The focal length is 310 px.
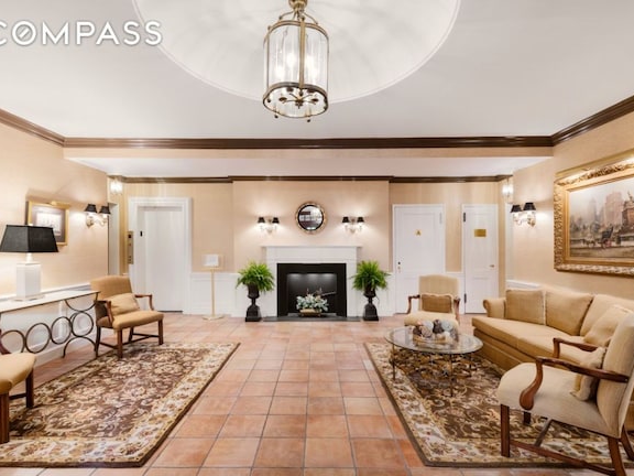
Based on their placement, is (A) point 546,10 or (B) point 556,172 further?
(B) point 556,172

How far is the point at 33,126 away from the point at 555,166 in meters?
6.71

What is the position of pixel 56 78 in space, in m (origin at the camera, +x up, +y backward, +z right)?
(1.42, -2.72, -2.32)

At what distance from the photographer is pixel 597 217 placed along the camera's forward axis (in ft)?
11.4

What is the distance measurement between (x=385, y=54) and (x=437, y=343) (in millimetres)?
2763

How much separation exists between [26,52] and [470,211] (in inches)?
256

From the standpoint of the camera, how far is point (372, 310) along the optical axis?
5.61 m

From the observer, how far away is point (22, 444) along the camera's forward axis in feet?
7.09

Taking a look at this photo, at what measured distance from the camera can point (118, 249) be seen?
19.1 ft

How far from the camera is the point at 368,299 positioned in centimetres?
571

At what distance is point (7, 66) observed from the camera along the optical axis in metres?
2.54

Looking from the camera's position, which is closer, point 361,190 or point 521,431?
point 521,431

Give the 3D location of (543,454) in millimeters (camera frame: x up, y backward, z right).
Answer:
(-1364, -1934, 1427)

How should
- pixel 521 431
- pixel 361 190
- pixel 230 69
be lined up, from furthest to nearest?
pixel 361 190, pixel 230 69, pixel 521 431

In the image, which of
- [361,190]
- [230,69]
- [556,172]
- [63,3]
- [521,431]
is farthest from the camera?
[361,190]

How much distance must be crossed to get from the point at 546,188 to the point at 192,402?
202 inches

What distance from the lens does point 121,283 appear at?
14.4ft

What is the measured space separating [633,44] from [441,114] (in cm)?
152

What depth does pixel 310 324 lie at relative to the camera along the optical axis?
17.6ft

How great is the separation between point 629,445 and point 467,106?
10.1 feet

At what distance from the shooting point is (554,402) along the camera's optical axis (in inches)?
76.0

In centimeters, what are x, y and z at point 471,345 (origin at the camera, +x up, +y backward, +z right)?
(-105, -300, 151)

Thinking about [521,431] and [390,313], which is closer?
[521,431]
